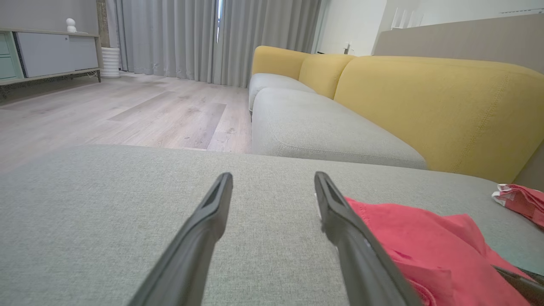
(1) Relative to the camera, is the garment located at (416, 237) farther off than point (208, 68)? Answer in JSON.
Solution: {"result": false}
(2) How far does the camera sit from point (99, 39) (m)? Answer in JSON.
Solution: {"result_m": 2.160}
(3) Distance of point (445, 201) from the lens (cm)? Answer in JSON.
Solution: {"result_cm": 33.9}
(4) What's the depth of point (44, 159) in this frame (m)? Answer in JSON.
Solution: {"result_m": 0.308}
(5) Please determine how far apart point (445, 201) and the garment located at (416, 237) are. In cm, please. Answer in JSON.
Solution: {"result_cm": 20.3}
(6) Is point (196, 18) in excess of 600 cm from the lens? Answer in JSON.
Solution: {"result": false}
